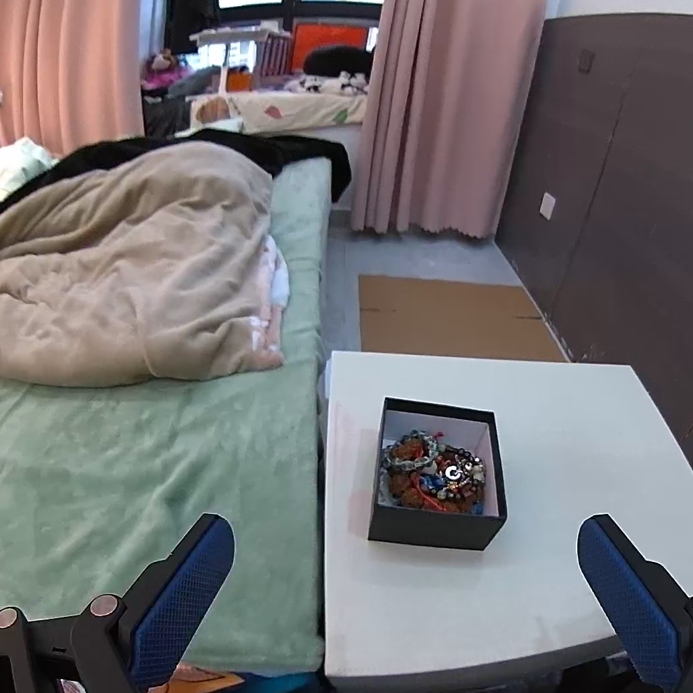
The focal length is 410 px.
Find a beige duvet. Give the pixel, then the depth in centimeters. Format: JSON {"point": [87, 301], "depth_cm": 40}
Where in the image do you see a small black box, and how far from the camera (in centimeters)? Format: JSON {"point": [432, 526], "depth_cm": 31}
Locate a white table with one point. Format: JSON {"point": [568, 441]}
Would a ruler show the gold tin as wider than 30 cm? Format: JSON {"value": null}
